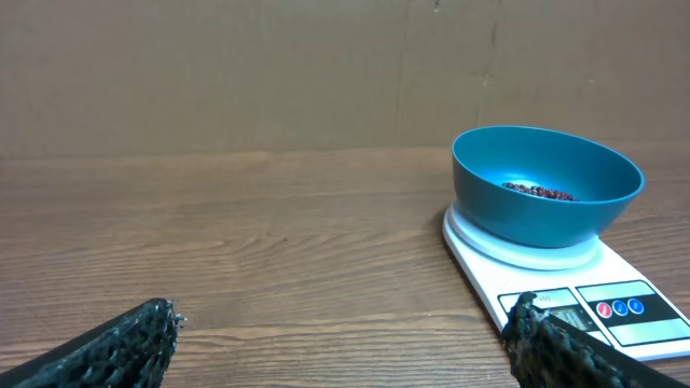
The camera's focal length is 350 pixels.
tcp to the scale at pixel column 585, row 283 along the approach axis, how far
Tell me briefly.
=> Around 16.5 cm forward.
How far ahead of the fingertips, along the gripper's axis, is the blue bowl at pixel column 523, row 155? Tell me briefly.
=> 32.2 cm in the pointing direction.
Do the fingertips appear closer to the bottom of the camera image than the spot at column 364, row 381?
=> No.
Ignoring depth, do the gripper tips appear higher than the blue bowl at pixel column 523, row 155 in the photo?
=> No.
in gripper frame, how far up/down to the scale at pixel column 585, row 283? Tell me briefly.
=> You'd move 12.9 cm down.
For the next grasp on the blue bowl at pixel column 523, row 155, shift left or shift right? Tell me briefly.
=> Right!
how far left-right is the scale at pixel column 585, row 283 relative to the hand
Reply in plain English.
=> For the scale at pixel column 585, row 283: 20.8 cm to the right.
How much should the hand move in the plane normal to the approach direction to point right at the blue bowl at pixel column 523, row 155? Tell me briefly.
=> It's 21.0 cm to the right and 6.8 cm down.
